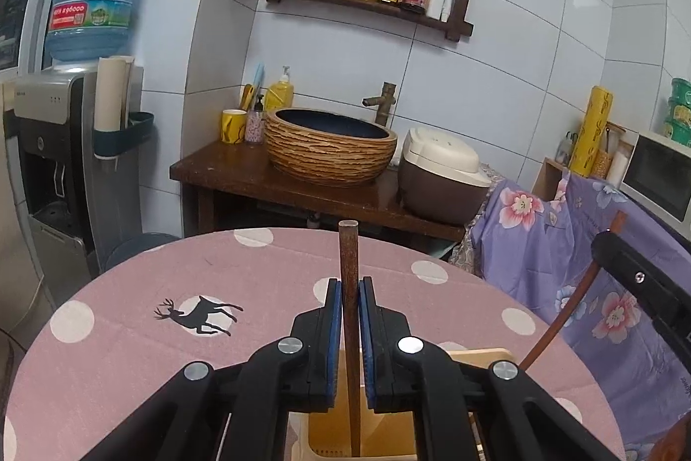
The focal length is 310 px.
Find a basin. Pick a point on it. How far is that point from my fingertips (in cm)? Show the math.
Where the fingertips would meet: at (350, 288), depth ~ 13.1 cm
Basin: at (326, 148), depth ~ 69.9 cm
Ahead = object depth - fingertip depth = 69.9 - 13.1 = 56.8 cm
Right of the fingertips ~ -5.7 cm
Down from the fingertips ~ -17.6 cm
Total distance = sqrt(ahead**2 + right**2 + down**2) = sqrt(56.8**2 + (-5.7)**2 + (-17.6)**2) = 59.7 cm
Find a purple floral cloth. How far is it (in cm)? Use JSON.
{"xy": [533, 244], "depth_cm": 69.7}
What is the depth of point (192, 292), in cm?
35.5
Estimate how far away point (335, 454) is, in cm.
20.8
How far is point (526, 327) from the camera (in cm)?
42.8
